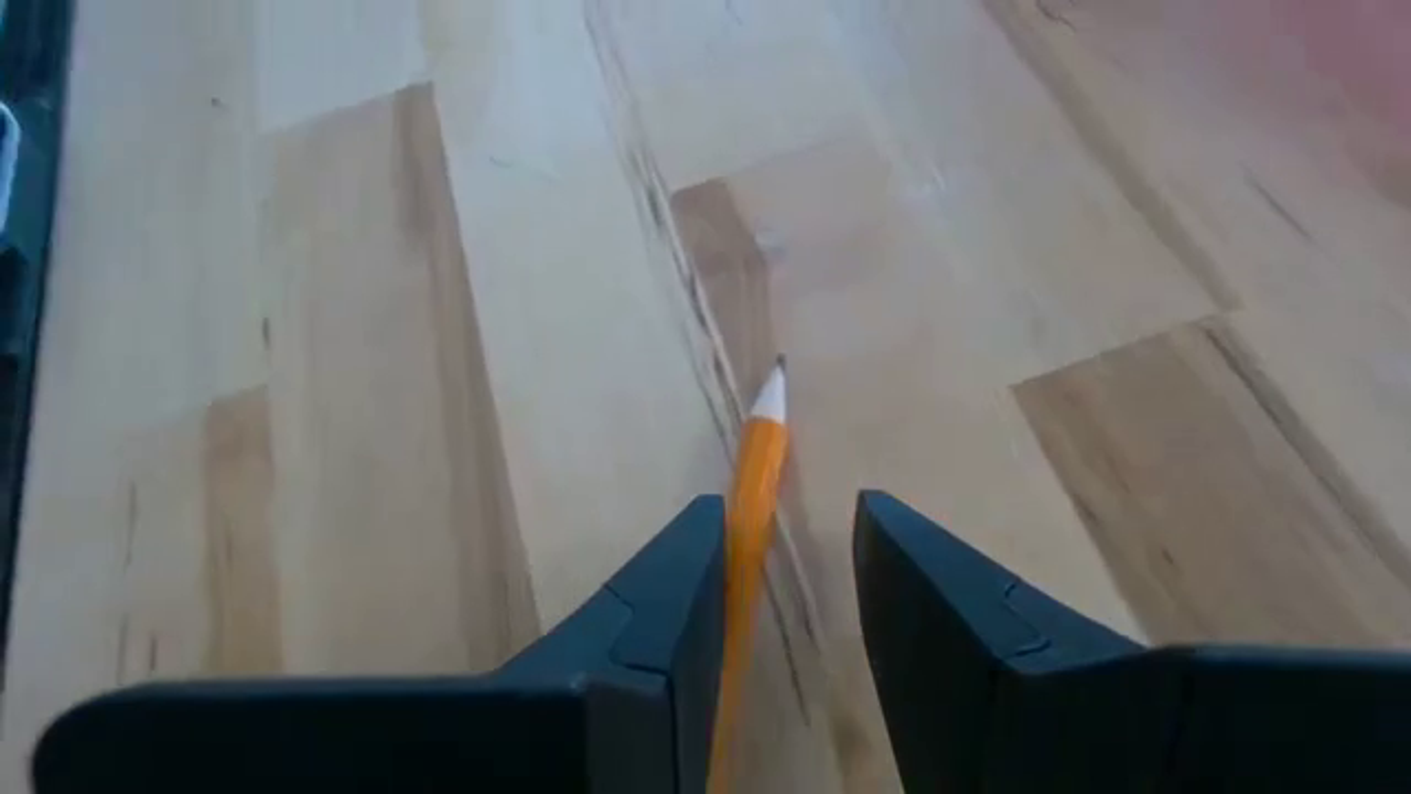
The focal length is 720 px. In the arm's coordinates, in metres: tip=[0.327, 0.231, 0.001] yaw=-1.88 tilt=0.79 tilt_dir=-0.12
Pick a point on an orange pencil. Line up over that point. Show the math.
Orange pencil: at (757, 477)
Spot straight below the gripper: (792, 538)
Gap right in the picture ≈ -0.005 m
Gap up in the picture ≈ 0.009 m
Picture right, in the arm's axes = (cos(yaw), sin(yaw)) = (cos(-1.88), sin(-1.88)) = (-0.304, -0.953)
Picture up, in the arm's axes = (-sin(yaw), cos(yaw)) = (0.953, -0.304)
Move = gap right × picture right + gap up × picture up = -0.005 × (-0.304, -0.953) + 0.009 × (0.953, -0.304) = (0.010, 0.002) m
Target = tip + move = (0.327, 0.231) + (0.010, 0.002) = (0.337, 0.233) m
Distance to move = √(0.010² + 0.002²) = 0.010 m
Lined up before the move (within 0.02 m)? 0.010 < 0.02, so yes
